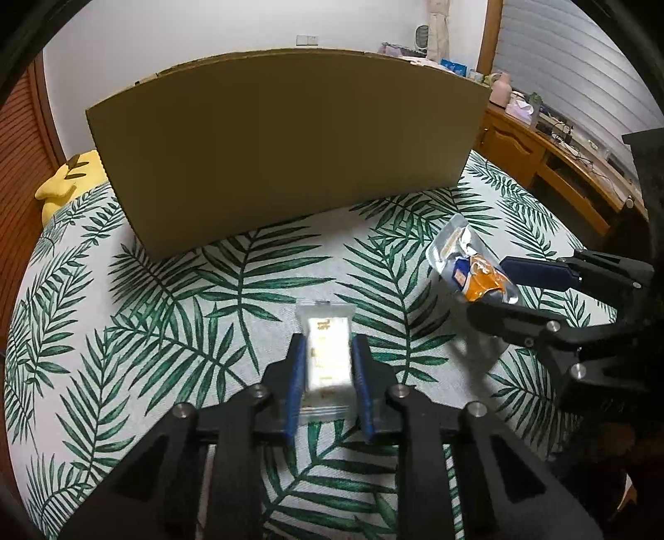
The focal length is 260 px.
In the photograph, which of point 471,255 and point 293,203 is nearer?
point 471,255

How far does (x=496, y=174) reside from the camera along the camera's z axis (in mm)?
298

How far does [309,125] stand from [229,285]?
110mm

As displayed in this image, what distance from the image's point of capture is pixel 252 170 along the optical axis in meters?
0.142

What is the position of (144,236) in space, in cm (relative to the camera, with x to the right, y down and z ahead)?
(-12.5, -2.6, 13.6)

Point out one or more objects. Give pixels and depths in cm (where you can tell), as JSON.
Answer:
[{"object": "cardboard box", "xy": [286, 150], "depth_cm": 14.1}, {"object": "small clear-wrapped snack bar", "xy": [328, 353]}, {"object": "leaf-print cloth", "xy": [166, 316], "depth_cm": 13.3}]

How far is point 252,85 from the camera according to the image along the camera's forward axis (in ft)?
0.323

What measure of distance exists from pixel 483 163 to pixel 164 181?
40.8cm

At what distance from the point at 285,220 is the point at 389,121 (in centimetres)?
10.7

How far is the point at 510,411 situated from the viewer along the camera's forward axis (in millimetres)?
107

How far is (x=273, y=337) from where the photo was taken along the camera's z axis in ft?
0.437

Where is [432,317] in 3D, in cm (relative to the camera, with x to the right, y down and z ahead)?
(6.3, 2.6, 14.7)

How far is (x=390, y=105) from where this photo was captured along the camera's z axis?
0.141 meters

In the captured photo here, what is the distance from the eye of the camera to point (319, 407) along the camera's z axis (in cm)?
10.8

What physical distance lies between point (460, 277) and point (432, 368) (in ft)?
0.170

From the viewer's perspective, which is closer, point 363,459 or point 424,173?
point 363,459

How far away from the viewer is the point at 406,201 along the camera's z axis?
0.219 m

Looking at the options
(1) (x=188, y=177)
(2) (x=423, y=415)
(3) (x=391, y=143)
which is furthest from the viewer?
(3) (x=391, y=143)
